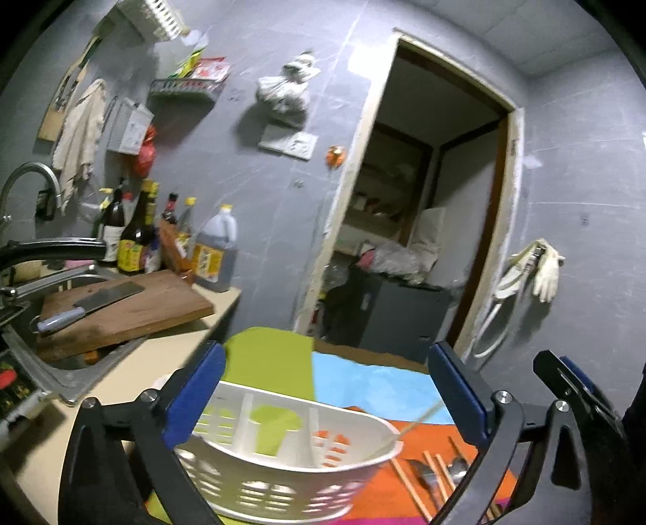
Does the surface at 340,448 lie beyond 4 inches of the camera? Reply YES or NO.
YES.

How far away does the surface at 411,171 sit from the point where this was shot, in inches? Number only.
79.6

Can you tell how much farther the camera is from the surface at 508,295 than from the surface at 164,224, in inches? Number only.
7.9

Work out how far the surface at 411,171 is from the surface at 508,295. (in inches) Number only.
63.5

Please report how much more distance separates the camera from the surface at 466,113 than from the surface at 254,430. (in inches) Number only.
41.1

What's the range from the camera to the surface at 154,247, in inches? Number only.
22.5

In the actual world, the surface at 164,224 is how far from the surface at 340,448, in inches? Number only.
25.5

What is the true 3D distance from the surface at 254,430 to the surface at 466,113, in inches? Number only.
75.5

